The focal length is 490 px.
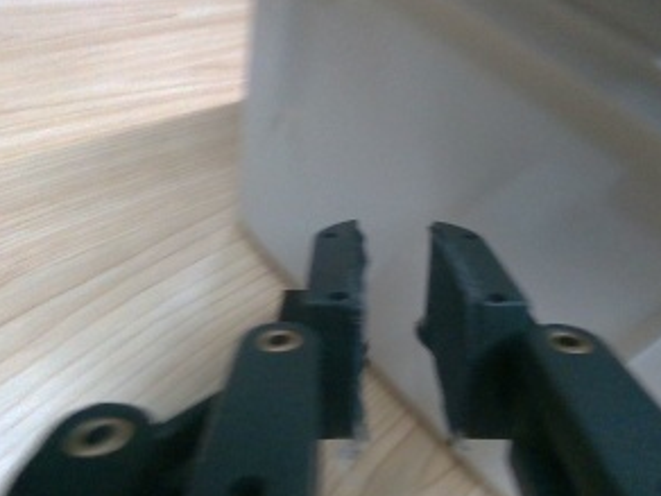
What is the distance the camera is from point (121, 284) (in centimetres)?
17.2

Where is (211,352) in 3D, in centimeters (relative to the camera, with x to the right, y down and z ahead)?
(-3.9, 3.4, 16.2)

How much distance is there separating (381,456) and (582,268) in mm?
93

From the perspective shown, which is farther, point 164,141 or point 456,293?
point 164,141

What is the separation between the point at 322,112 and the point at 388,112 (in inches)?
1.19

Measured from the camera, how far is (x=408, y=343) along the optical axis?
149mm

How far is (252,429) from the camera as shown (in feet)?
0.185

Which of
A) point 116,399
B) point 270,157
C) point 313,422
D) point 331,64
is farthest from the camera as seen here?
point 270,157

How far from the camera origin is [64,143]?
0.212 metres

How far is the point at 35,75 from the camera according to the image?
23.9 cm

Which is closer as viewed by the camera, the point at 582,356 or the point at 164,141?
the point at 582,356

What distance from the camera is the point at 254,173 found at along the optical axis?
177 millimetres

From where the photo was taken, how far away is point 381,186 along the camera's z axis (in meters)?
0.125

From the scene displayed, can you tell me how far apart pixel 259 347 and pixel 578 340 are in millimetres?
46

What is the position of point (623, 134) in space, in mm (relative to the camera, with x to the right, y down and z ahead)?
(51, -20, 83)

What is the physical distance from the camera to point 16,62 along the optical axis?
243 millimetres

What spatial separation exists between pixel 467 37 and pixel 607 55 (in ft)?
0.082

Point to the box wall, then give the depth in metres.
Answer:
[503,148], 0.089 metres
